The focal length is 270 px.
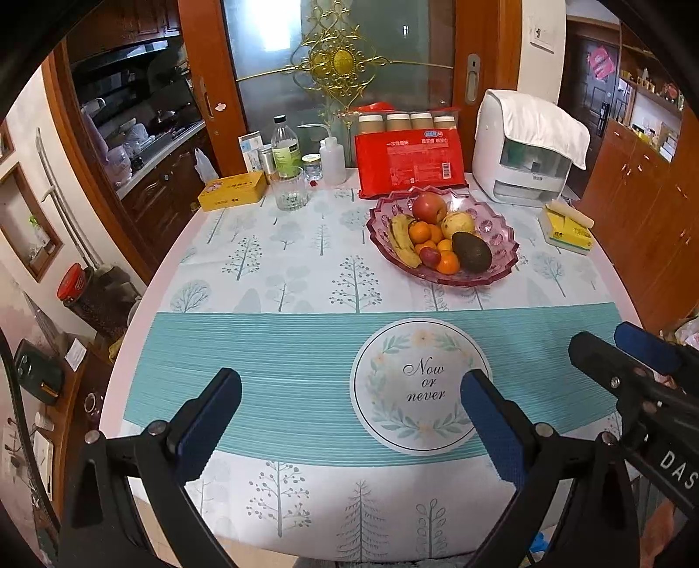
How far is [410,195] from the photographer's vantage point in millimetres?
522

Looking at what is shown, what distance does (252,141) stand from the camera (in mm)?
660

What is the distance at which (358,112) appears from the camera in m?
0.51

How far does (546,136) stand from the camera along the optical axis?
0.41m

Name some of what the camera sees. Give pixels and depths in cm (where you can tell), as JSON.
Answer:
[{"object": "drinking glass", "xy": [288, 191]}, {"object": "pink glass bowl", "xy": [508, 258]}, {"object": "yellow box", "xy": [232, 191], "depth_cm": 62.9}, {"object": "red packet", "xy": [408, 162], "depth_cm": 56.2}, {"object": "pale pear", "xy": [457, 224], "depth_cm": 44.5}, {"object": "cloth", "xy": [540, 122], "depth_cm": 39.6}]

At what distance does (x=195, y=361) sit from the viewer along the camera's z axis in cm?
38.3

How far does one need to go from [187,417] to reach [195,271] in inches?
20.80

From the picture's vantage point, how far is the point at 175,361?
1.258 feet

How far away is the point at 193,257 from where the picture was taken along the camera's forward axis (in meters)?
0.54

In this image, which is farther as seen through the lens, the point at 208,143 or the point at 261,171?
the point at 208,143

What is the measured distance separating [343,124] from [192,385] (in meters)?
0.75

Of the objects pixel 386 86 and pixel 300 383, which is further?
pixel 386 86

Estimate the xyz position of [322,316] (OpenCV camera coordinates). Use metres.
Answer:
(-0.041, 0.032, 0.426)

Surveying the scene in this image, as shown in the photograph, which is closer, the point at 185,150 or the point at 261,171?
the point at 261,171

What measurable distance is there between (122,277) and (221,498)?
146.1 cm

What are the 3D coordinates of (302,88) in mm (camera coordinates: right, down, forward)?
(-128, -580, 576)

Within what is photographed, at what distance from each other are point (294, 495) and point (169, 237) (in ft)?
5.34

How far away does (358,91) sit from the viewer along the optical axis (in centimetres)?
57.8
